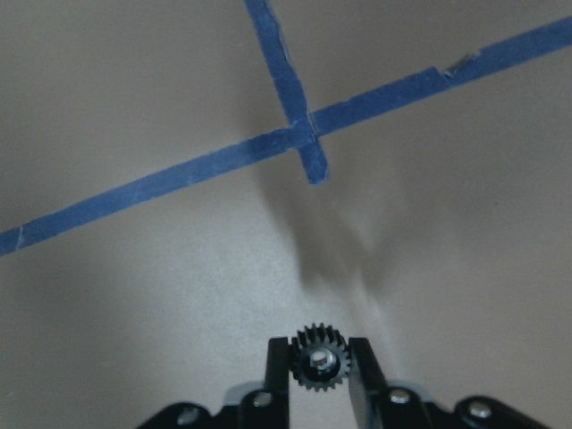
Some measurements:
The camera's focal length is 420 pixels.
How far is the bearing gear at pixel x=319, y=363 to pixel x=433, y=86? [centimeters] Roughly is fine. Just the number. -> 11
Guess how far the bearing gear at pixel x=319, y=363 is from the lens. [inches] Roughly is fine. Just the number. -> 6
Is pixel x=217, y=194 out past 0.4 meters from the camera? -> No.
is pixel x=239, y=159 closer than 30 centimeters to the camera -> Yes.
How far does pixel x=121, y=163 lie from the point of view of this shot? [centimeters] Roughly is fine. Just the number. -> 18
